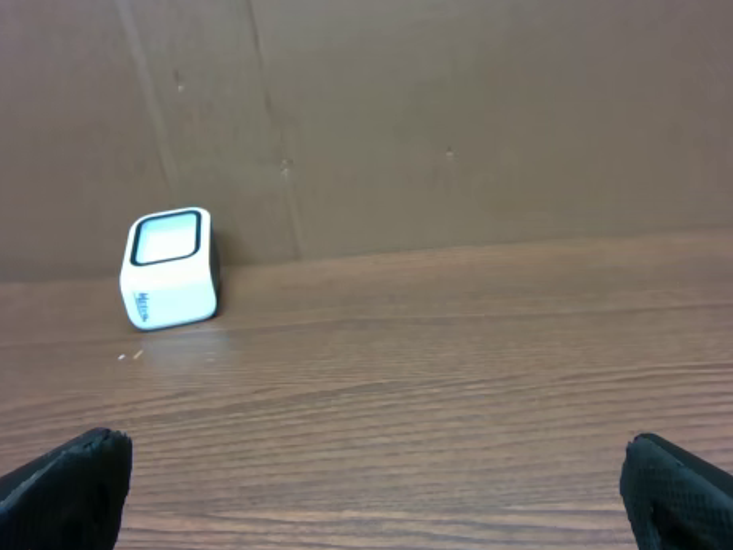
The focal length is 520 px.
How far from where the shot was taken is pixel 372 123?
1.881 ft

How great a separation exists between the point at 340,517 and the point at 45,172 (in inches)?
23.04

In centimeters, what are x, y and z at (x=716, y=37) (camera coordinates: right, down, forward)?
(34.6, -23.5, 49.6)

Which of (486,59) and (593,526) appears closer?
(593,526)

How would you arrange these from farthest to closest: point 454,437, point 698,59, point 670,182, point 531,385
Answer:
point 670,182 → point 698,59 → point 531,385 → point 454,437

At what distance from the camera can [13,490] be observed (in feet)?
0.229

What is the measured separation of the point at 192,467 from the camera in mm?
354

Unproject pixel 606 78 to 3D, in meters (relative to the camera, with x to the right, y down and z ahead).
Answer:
(0.249, -0.203, 0.524)

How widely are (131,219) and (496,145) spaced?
0.460 metres

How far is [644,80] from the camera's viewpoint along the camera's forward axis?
52.1cm

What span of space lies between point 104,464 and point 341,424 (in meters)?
0.293

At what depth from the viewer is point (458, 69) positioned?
537 mm

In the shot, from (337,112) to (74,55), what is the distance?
11.89 inches

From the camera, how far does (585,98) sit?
1.756ft

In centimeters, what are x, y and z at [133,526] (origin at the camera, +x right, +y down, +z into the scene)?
(-14.2, 15.3, 31.7)

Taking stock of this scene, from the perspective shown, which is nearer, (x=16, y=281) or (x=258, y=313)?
(x=258, y=313)

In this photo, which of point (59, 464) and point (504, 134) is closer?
point (59, 464)

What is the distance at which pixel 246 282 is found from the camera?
614 mm

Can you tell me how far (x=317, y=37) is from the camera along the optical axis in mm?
540

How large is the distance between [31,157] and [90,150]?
3.21 inches

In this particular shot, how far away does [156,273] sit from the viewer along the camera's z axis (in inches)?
20.35

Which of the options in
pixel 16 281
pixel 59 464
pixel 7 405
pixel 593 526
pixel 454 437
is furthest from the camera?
pixel 16 281

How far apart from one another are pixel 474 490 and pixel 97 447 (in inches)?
10.33
